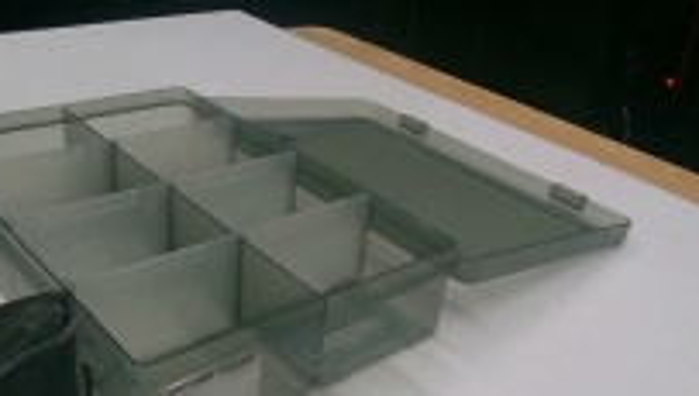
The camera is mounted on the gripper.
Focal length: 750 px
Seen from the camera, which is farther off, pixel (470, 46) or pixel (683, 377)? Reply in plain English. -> Between pixel (683, 377) and pixel (470, 46), the one that lies farther from the camera is pixel (470, 46).
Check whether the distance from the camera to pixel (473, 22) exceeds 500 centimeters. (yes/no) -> no
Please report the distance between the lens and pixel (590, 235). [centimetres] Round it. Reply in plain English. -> From the lens, pixel (590, 235) is about 35 centimeters away.
